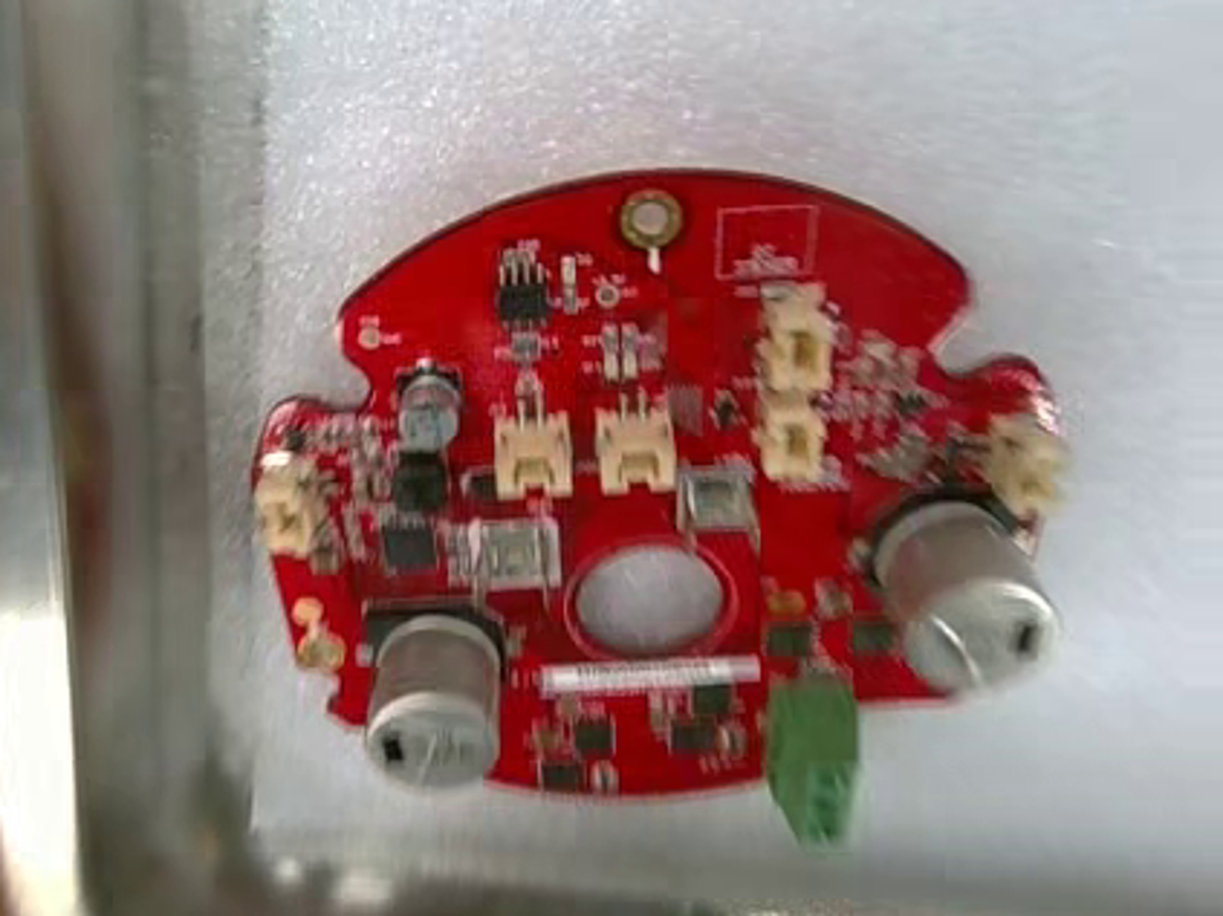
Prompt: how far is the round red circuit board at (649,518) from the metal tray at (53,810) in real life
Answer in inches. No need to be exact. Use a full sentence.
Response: The segment joining the metal tray at (53,810) and the round red circuit board at (649,518) has a length of 3 in.

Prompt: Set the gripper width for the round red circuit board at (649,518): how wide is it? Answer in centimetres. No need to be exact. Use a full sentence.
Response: From the image, the width of the round red circuit board at (649,518) is estimated at 9 cm.

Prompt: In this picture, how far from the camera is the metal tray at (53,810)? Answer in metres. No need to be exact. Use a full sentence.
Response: The metal tray at (53,810) appears at a camera distance of 0.14 m.

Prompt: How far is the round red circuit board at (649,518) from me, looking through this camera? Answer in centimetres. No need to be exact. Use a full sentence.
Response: The round red circuit board at (649,518) sits 13 cm from the camera.

